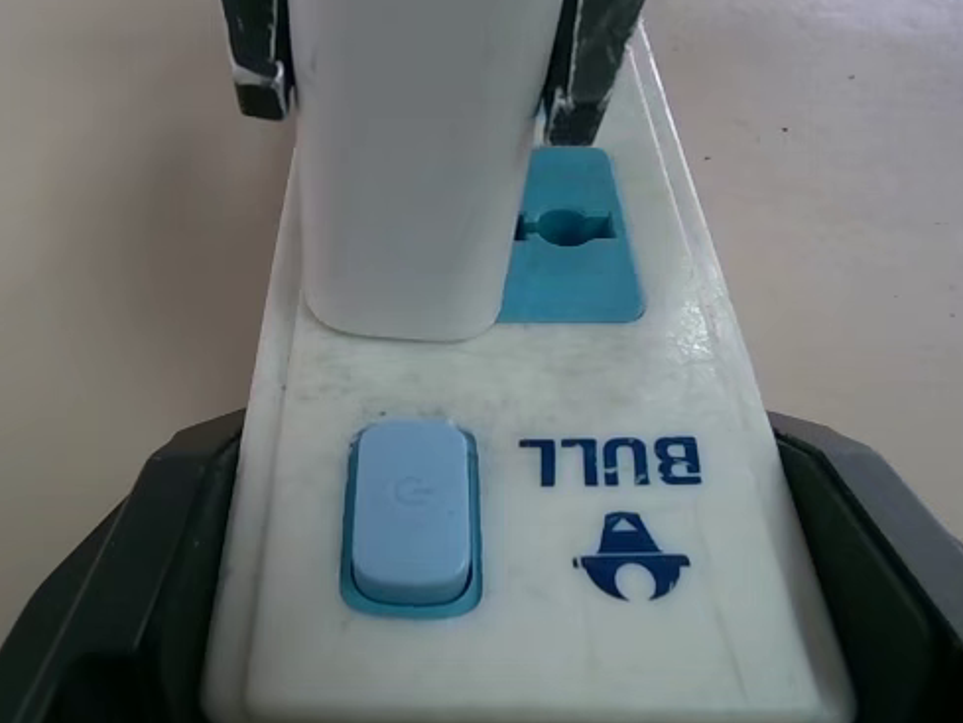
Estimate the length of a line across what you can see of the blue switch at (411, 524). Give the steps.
Physical span: about 2.0 cm
Opposite edges: (411, 420), (411, 615)
Apparent span = 615 - 420 = 195 px
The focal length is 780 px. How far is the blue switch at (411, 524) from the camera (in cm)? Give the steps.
Depth = focal length * physical span / apparent span = 780 * 2.0 / 195 = 8.0 cm
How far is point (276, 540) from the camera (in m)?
0.076
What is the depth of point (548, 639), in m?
0.071
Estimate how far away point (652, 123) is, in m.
0.121
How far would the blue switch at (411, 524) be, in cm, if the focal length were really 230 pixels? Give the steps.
Depth = focal length * physical span / apparent span = 230 * 2.0 / 195 = 2.4 cm
